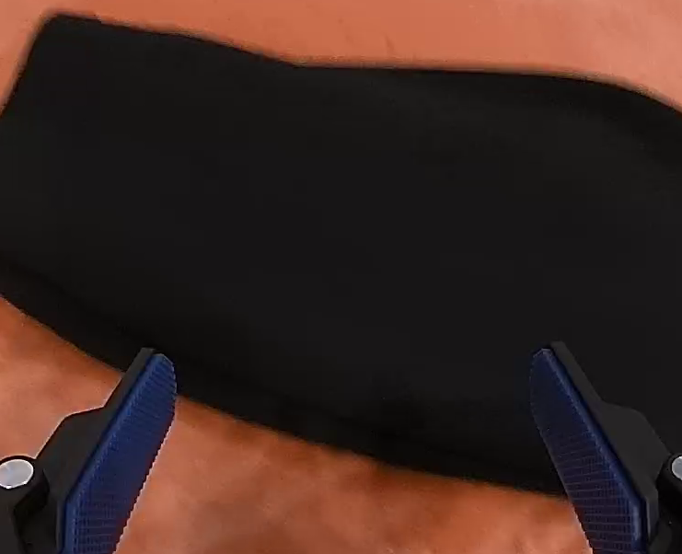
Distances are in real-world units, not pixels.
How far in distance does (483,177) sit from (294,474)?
0.15m

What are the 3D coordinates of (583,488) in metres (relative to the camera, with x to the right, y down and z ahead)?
(0.041, 0.037, 0.088)

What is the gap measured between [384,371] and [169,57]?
192 millimetres

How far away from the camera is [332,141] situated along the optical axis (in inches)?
10.04

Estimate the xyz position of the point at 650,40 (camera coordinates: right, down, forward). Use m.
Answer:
(0.229, -0.169, 0.350)

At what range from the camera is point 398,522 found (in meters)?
0.18

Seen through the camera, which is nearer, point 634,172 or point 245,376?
point 245,376

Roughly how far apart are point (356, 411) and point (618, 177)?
7.15 inches

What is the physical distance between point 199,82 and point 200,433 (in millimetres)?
170

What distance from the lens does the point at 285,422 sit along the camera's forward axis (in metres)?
0.19

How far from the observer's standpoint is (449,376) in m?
0.21

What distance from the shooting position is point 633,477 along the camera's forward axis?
0.07 m

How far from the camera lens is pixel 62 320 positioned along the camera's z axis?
0.667ft

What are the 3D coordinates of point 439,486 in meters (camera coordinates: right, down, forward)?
(0.033, 0.073, 0.186)

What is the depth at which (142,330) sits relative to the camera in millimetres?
202

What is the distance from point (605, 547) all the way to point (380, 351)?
13.7 centimetres

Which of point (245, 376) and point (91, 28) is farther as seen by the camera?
point (91, 28)

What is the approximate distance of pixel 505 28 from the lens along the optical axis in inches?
12.92

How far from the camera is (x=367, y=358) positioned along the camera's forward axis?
0.684 feet

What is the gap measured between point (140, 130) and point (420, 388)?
0.553ft

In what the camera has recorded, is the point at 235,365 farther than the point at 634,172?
No
